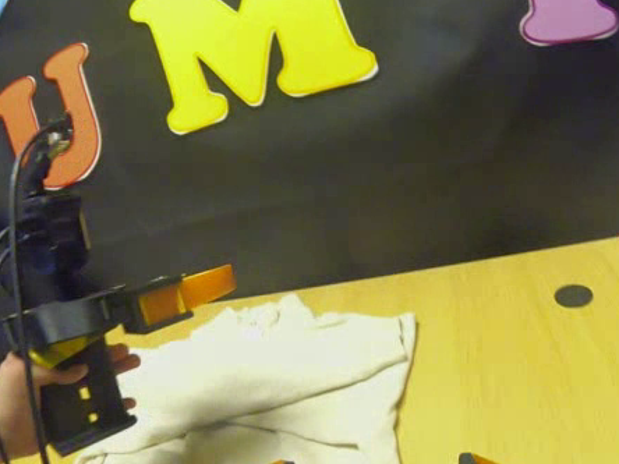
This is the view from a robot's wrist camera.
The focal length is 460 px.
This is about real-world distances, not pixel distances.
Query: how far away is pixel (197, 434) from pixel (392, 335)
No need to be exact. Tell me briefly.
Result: They're about 295 mm apart.
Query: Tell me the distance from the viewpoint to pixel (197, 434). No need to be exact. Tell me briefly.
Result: Estimated at 493 mm.
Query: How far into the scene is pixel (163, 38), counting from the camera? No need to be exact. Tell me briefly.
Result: Close to 667 mm.
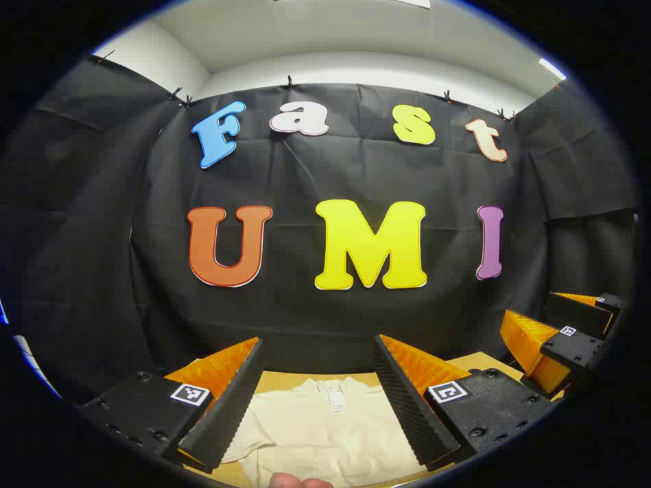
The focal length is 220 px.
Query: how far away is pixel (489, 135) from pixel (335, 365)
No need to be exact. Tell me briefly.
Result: They're about 1210 mm apart.
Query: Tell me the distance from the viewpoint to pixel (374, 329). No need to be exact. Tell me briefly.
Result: Estimated at 592 mm.
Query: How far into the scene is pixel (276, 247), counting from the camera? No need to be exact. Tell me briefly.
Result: Close to 624 mm.
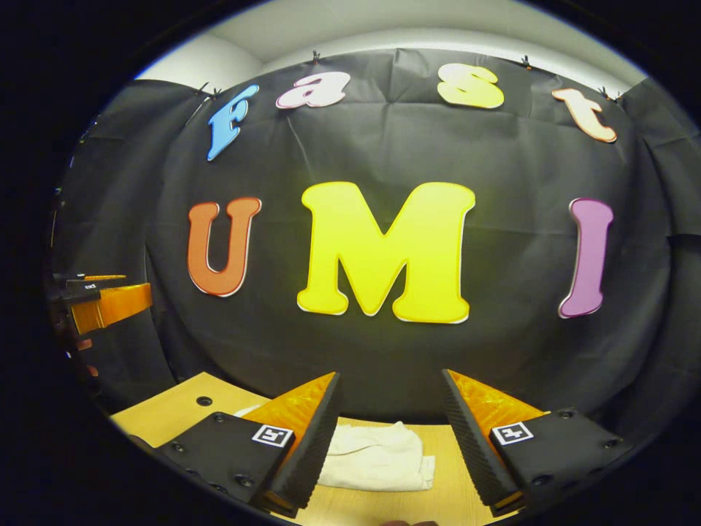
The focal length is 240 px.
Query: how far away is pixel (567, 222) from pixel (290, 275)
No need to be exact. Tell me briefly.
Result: They're about 632 mm apart.
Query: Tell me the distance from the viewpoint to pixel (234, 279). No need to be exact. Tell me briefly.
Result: Estimated at 554 mm.
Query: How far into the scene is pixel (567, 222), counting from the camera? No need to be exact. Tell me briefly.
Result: Close to 337 mm.
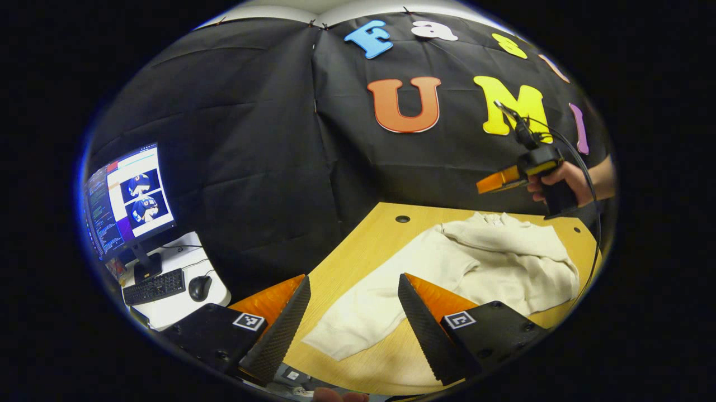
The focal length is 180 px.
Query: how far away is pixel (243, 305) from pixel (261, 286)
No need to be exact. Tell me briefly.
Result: They're about 877 mm apart.
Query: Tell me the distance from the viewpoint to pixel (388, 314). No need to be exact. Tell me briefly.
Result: Estimated at 246 mm.
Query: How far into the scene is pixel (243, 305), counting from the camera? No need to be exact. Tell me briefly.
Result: Close to 77 mm.
